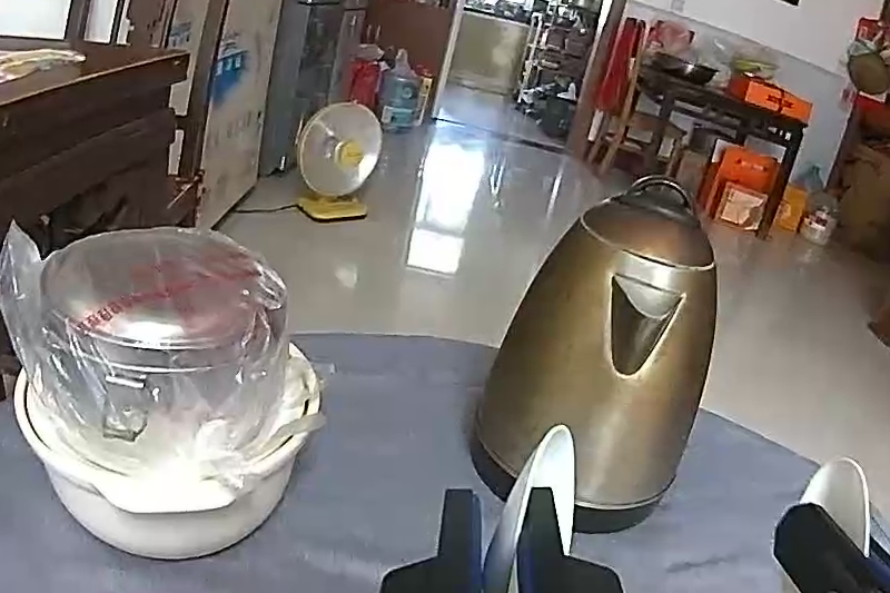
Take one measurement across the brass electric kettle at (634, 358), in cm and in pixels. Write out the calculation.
Actual span ~ 14.1 cm
Endpoints: (517, 307), (703, 389)
Span in the image = sqrt((703 - 517)**2 + (389 - 307)**2) = 203 px
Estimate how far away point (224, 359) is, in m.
0.320
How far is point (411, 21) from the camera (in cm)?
400.8
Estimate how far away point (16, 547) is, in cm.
31.5
